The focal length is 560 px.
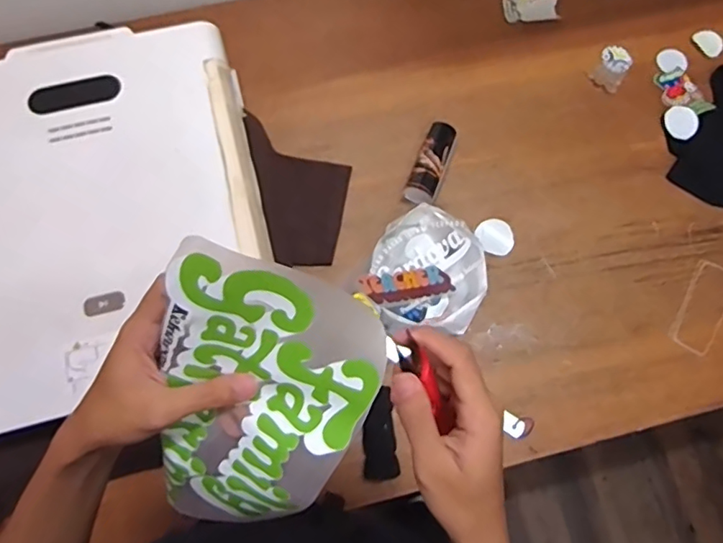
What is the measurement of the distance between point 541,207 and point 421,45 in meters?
0.37

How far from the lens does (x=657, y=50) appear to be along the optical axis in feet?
3.32

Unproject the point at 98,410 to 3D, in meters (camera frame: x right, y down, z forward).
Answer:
(-0.168, 0.089, 0.361)

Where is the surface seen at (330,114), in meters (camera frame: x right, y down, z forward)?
(-0.053, -0.272, 0.971)

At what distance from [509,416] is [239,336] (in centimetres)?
58.0

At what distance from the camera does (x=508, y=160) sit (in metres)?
0.94

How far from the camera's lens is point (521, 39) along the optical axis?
1.02m

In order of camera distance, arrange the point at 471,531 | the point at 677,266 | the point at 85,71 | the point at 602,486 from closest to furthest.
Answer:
the point at 471,531 < the point at 85,71 < the point at 677,266 < the point at 602,486

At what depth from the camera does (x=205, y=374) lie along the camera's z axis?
1.202 ft

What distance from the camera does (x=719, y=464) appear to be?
1.51m

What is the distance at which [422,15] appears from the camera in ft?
3.37

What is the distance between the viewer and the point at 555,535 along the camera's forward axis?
1.48 meters

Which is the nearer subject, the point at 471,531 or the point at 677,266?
the point at 471,531

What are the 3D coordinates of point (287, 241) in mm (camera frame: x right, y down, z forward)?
(-118, -48, 897)

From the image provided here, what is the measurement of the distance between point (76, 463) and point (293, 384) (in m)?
0.16

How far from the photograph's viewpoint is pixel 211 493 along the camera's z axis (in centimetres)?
40.1

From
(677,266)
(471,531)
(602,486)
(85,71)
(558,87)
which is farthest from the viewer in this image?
(602,486)

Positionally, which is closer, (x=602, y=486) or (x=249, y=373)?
(x=249, y=373)

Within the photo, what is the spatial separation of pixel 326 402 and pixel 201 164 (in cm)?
46.1

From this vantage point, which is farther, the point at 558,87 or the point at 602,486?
the point at 602,486

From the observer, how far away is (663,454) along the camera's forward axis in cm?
153.2

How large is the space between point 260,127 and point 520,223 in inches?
18.02

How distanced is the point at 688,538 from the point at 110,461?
5.301 feet
